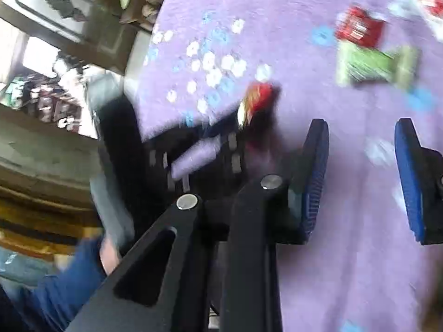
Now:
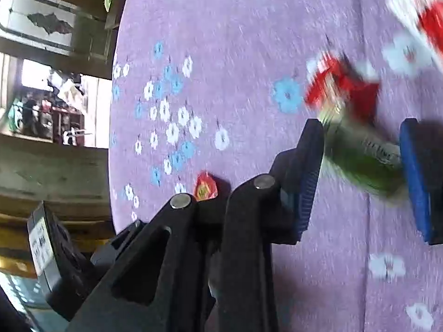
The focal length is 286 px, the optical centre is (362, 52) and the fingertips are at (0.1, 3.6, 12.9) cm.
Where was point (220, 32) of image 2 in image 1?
[271, 0]
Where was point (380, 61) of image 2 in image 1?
[385, 10]
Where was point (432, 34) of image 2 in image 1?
out of view
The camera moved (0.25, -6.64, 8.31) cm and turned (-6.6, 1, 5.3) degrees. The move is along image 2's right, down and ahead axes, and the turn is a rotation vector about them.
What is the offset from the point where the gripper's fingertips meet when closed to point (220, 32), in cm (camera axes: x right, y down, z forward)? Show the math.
Same point in image 1: (271, 0)
Lens distortion: significant, but it mostly cancels in the depth
With the camera's turn undone = (271, 0) rotated by (6.6, -1, -5.3) degrees = (257, -26)
Parallax in y = -26 - 32 = -58 px
Pixels from centre = -26 - 52 = -78 px
Depth = (focal length × move down - pixels from centre × move ahead) / parallax = (286 × (-6.64) - (-78) × 8.31) / (-58) = (-1899.04 - (-648.18)) / (-58) = -1250.86 / (-58) = 21.6 cm
Right of the camera ≈ -11.7 cm
Down from the camera ≈ -1.6 cm
From the fingertips = (right, down, depth) - fingertips = (-11.7, -1.6, 21.6) - (0.1, 3.6, 12.9) = (-11.8, -5.2, 8.7) cm
Between the fingers? no
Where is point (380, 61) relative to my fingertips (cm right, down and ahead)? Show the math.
Same point in image 1: (385, 10)
Lens distortion: small
With the camera's turn undone = (385, 10) rotated by (6.6, -1, -5.3) degrees = (375, -26)
Parallax in y = -26 - 61 = -87 px
Pixels from centre = -26 - 52 = -78 px
Depth = (focal length × move down - pixels from centre × move ahead) / parallax = (286 × (-6.64) - (-78) × 8.31) / (-87) = (-1899.04 - (-648.18)) / (-87) = -1250.86 / (-87) = 14.4 cm
Right of the camera = (x - centre x) × depth / focal length = (380 - 362) × 14.4 / 286 = 0.9 cm
Down from the camera = (y - centre y) × depth / focal length = (61 - 52) × 14.4 / 286 = 0.5 cm
From the fingertips = (right, down, depth) - fingertips = (0.9, 0.5, 14.4) - (0.1, 3.6, 12.9) = (0.8, -3.1, 1.5) cm
Between the fingers? no
